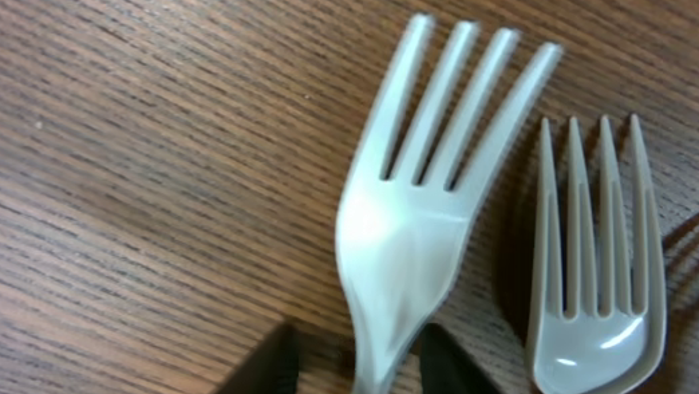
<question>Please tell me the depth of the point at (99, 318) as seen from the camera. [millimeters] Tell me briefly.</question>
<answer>From the lens, the point at (99, 318) is about 97 mm away.</answer>
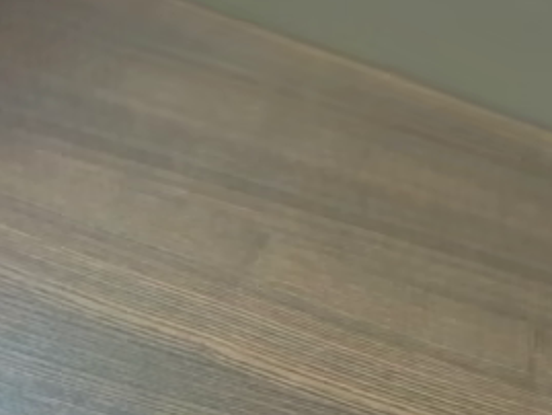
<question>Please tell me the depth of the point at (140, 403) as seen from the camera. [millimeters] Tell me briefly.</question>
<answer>From the lens, the point at (140, 403) is about 284 mm away.</answer>
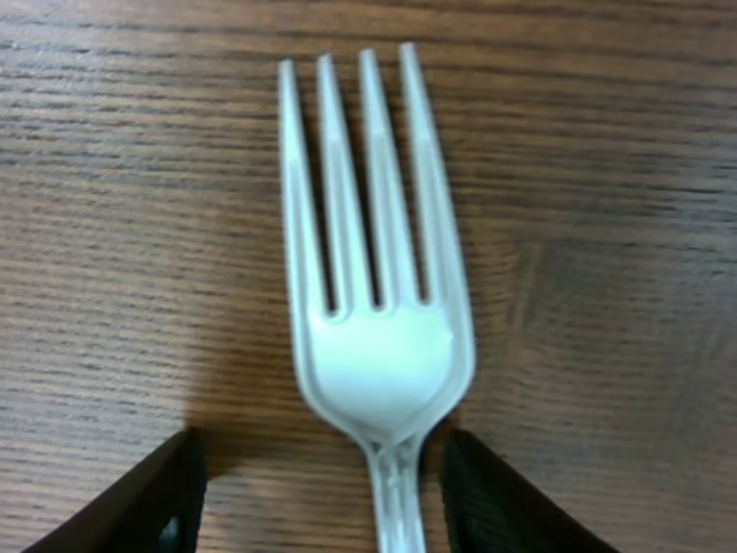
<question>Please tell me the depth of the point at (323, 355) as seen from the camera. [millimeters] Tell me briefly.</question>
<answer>From the lens, the point at (323, 355) is about 86 mm away.</answer>
